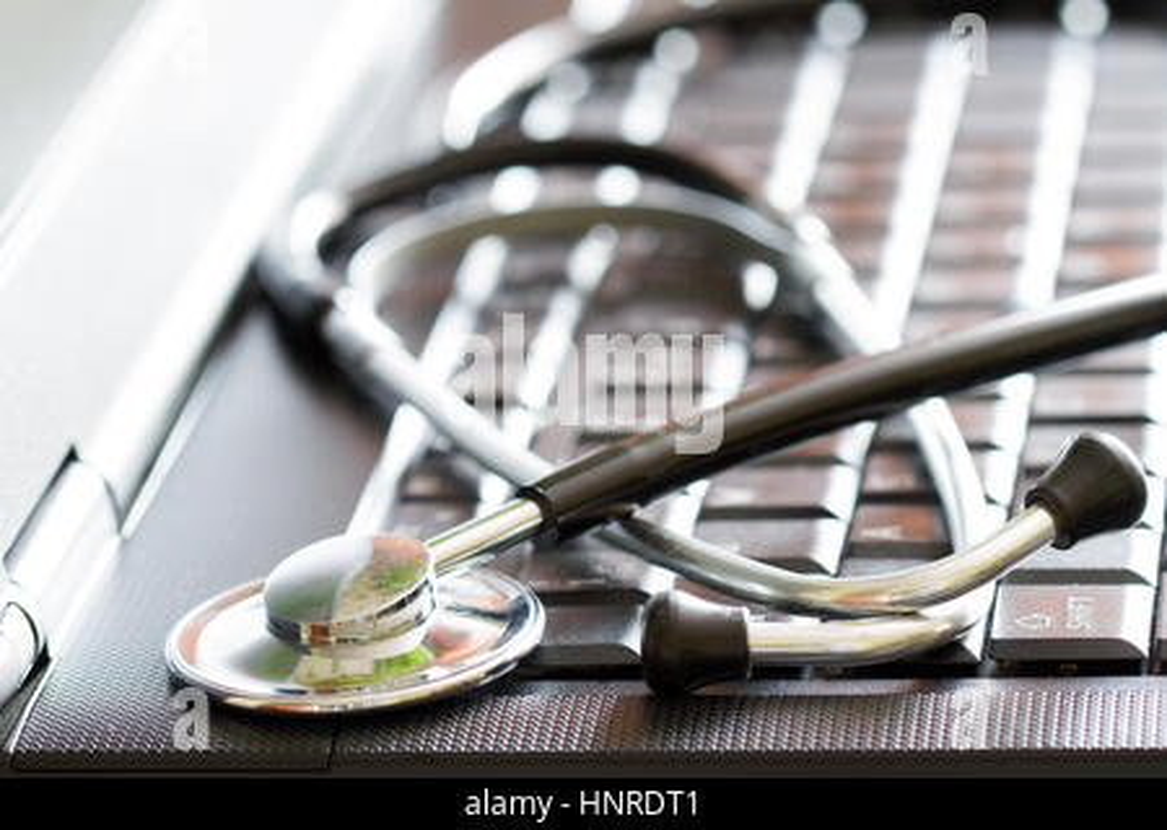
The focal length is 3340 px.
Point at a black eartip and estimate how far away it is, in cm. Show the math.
Location: (1090, 488)
Endpoints: (1051, 514), (1137, 460)
Span in the image = √((1137 − 1051)² + (514 − 460)²) = 102 px
True span ≈ 1.2 cm
Depth = focal length × true span ÷ span in the image = 3340 × 1.2 ÷ 102 = 39.3 cm
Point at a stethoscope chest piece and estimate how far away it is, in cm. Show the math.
Location: (356, 631)
Endpoints: (167, 649), (543, 616)
Span in the image = √((543 − 167)² + (649 − 616)²) = 377 px
True span ≈ 4.3 cm
Depth = focal length × true span ÷ span in the image = 3340 × 4.3 ÷ 377 = 38.1 cm
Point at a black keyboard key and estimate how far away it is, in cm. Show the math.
Location: (784, 491)
Endpoints: (706, 496), (857, 488)
Span in the image = √((857 − 706)² + (496 − 488)²) = 151 px
True span ≈ 1.9 cm
Depth = focal length × true span ÷ span in the image = 3340 × 1.9 ÷ 151 = 42.0 cm
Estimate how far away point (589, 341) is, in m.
0.478
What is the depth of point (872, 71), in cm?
59.0
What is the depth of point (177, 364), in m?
0.465
